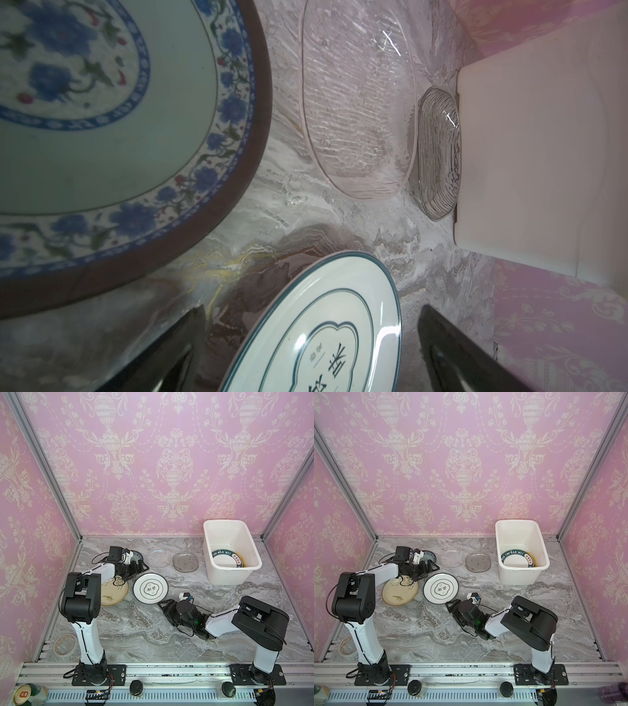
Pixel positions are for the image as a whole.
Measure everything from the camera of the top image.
- Left or right: which way must the jaws travel to line up with the teal patterned plate @ 102,135?
- Left.
- Along the approach direction, how far is the teal patterned plate @ 102,135 past the fingertips, in m? Round it.
- 0.02 m.
- Report the teal patterned plate @ 102,135's offset above or below the gripper's aim line in the gripper frame. [m] Round it.
- 0.07 m up.
